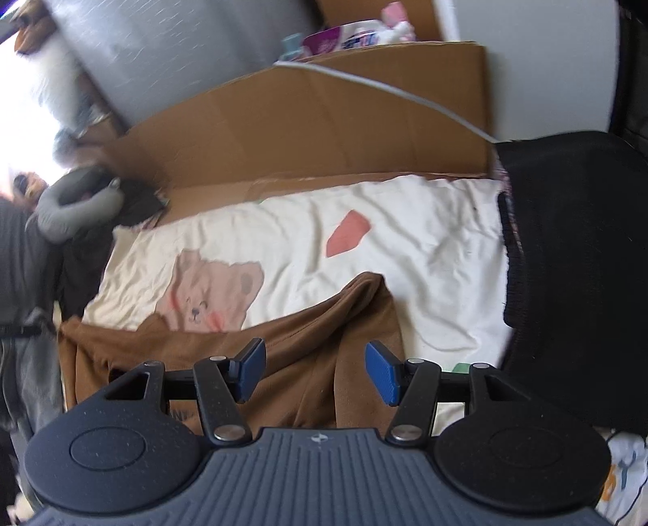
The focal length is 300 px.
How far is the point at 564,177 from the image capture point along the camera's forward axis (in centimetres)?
21.6

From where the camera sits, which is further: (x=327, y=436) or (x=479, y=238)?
(x=479, y=238)

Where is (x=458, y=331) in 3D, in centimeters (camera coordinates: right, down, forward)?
(14.1, 5.7, 28.8)

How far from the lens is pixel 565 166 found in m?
0.220

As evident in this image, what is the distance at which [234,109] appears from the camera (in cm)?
45.5

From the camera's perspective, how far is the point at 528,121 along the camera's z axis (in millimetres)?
292

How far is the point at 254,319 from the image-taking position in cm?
38.8

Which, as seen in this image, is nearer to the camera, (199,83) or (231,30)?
(231,30)

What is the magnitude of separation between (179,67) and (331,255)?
46.9 cm

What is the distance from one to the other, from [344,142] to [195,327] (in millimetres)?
367

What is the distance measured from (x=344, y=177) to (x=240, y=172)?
0.784ft

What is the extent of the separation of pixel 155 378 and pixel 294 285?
0.321 m

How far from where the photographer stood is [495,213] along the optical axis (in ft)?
1.114

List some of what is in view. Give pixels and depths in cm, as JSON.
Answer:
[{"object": "black knitted garment", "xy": [575, 275], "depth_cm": 18.5}]

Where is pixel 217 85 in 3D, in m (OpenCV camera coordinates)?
(-0.196, -0.357, 0.455)

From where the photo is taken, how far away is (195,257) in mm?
495

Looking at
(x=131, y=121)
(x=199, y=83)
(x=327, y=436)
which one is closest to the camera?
(x=327, y=436)

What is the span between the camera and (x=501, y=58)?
24.2cm
